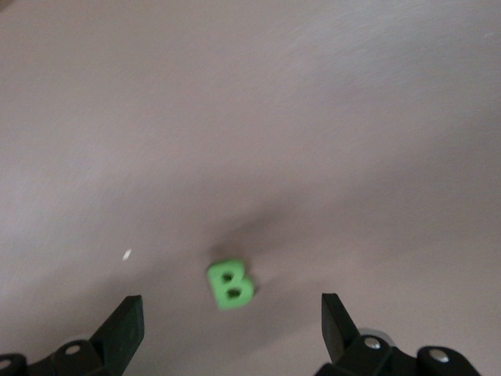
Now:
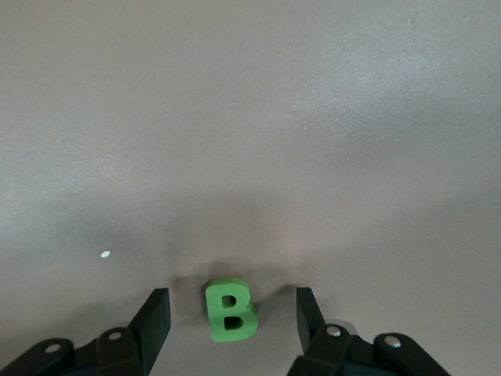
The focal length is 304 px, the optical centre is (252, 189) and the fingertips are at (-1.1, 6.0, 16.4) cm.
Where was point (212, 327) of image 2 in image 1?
[215, 299]
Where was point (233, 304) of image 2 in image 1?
[231, 279]
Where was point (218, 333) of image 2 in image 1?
[221, 303]
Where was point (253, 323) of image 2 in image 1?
[249, 292]
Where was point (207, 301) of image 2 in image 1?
[210, 279]
